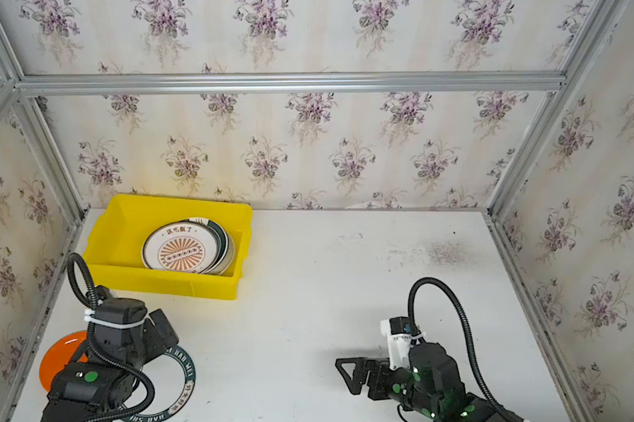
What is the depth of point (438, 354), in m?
0.67
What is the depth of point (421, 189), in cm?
125.8
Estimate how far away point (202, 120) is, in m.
1.11
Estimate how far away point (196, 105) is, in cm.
107.7
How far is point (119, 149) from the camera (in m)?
1.15
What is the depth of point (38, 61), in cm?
99.5
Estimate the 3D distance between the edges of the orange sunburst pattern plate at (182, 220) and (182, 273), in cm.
14.9
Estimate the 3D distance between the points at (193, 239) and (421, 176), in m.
0.65
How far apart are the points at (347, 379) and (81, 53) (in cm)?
89.7
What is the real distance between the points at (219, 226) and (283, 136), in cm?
28.3
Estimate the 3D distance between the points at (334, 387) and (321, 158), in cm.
60.1
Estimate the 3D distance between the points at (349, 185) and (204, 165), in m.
0.41
